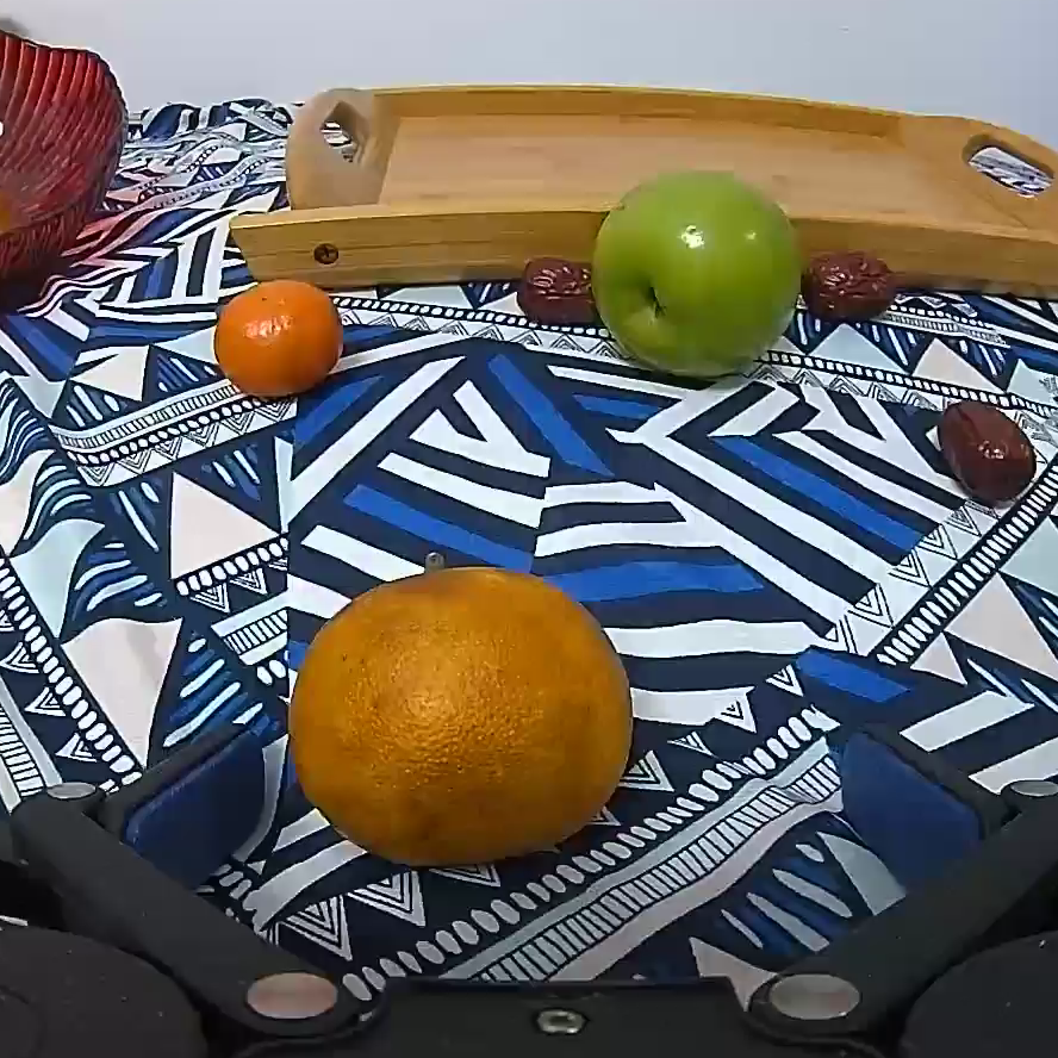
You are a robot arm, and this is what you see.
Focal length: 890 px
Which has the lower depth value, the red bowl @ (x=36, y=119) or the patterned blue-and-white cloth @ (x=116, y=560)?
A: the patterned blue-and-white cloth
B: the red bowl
A
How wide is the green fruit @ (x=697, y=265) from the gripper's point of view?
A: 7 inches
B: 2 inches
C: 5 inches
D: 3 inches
B
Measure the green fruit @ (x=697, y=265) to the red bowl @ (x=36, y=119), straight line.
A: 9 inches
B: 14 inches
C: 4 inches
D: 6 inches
B
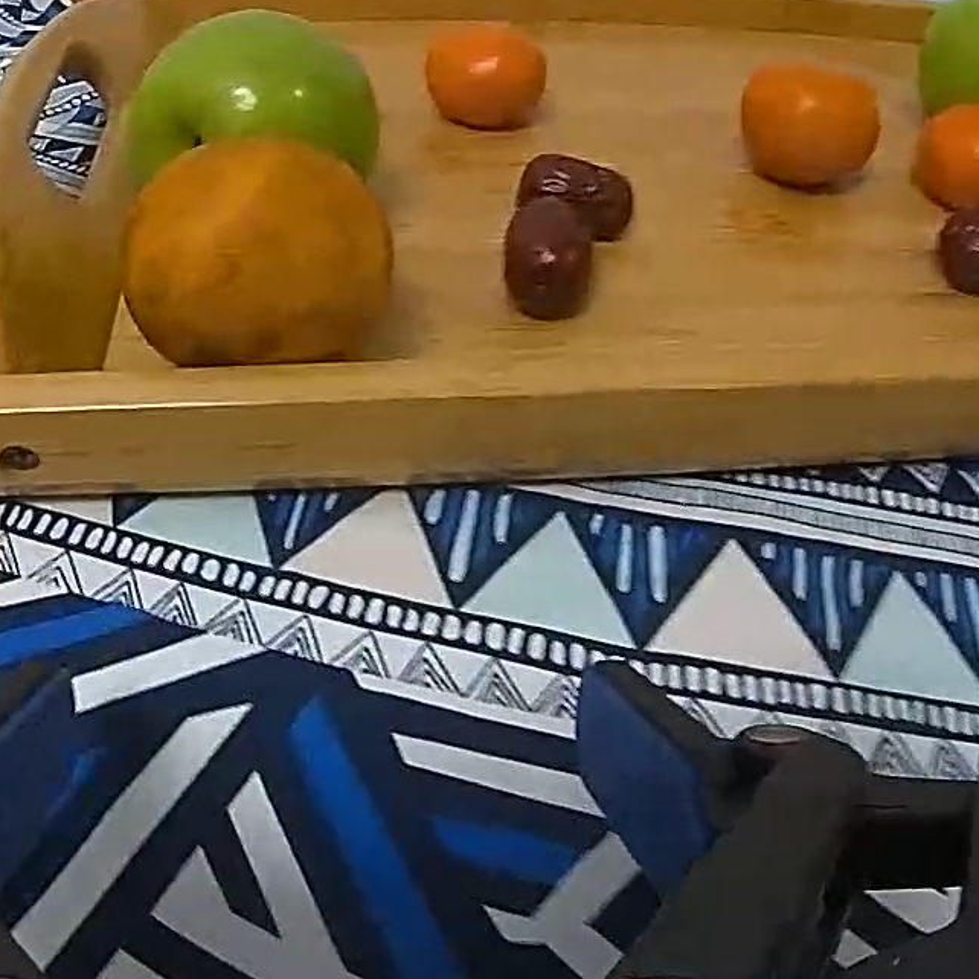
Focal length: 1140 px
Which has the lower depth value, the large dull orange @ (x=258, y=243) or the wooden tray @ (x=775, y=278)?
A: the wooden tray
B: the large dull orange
B
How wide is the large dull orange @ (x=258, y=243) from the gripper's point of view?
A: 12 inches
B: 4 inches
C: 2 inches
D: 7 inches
C
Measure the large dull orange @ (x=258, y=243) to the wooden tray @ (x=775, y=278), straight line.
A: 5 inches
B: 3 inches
A
